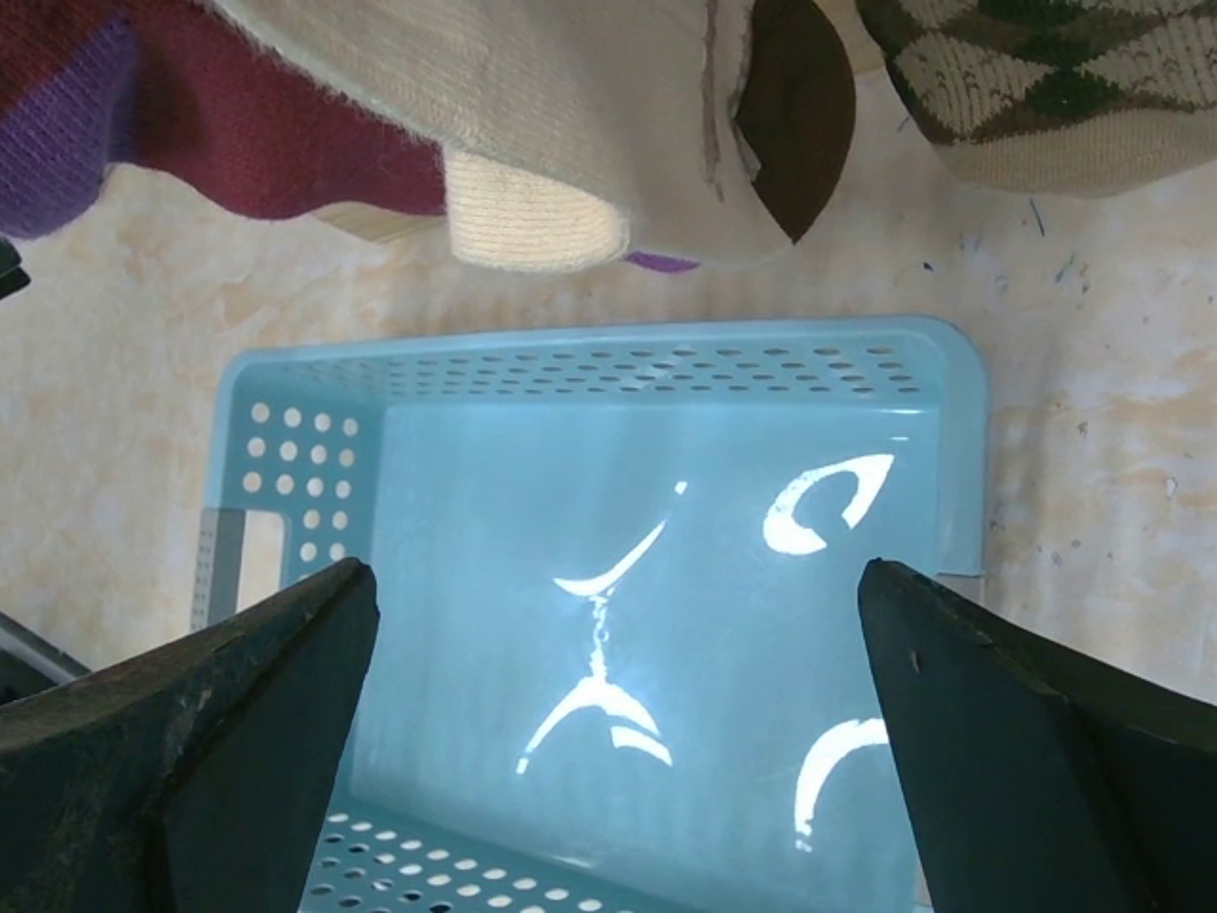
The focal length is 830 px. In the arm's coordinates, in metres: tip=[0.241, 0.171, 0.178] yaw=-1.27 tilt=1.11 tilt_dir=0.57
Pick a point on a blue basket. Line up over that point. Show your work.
Blue basket: pixel (617, 499)
Spot straight below the gripper: (847, 590)
Offset right in the image: about -0.093 m
Offset up in the image: about 0.038 m
Image right, in the arm's axes = (cos(yaw), sin(yaw)) = (cos(-1.27), sin(-1.27)) = (0.296, -0.955)
Image up, in the arm's axes = (-sin(yaw), cos(yaw)) = (0.955, 0.296)
Move = offset right * image right + offset up * image up = -0.093 * (0.296, -0.955) + 0.038 * (0.955, 0.296) = (0.009, 0.100) m
Goal = tip + move = (0.241, 0.171) + (0.009, 0.100) = (0.250, 0.271) m
Distance to move = sqrt(0.009^2 + 0.100^2) = 0.100 m
Lined up before moving (within 0.02 m)? 0.100 >= 0.02, so no
